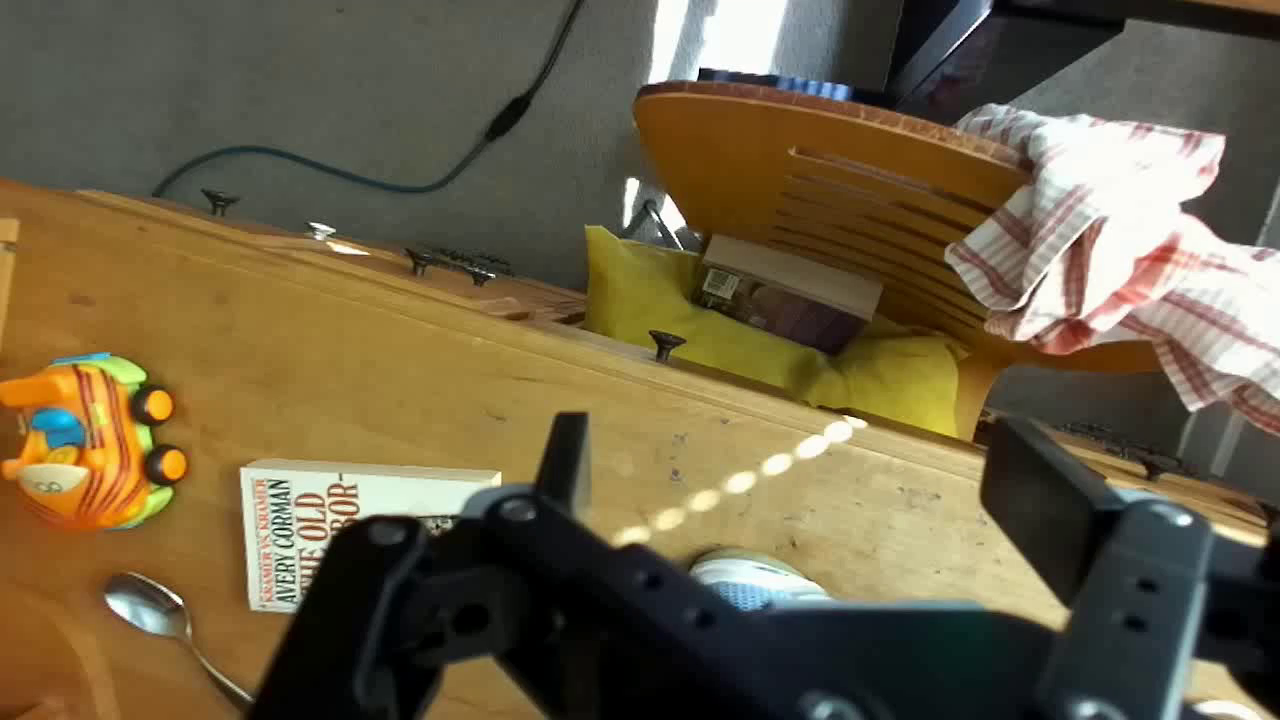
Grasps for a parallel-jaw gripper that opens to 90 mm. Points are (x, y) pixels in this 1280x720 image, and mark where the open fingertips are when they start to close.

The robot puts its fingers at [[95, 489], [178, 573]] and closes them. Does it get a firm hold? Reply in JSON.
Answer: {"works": false, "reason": "misses"}

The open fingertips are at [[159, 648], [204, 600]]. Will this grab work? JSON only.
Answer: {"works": false, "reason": "slips"}

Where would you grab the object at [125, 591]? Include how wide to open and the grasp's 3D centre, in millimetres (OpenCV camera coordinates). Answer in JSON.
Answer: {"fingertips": [[123, 561], [181, 625]], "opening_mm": 64, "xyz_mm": [-366, 171, 545]}

